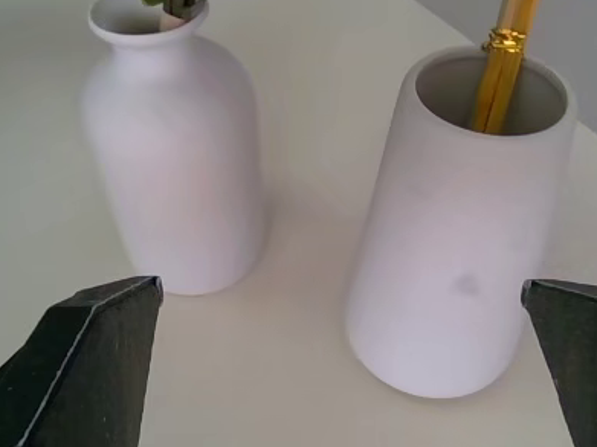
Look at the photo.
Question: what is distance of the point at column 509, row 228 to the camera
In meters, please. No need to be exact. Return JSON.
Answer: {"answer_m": 0.20}

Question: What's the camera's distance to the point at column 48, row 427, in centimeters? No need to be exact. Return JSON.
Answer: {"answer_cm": 6}

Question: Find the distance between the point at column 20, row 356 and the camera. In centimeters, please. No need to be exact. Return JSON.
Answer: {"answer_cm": 7}

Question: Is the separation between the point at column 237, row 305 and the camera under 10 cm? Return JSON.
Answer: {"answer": false}

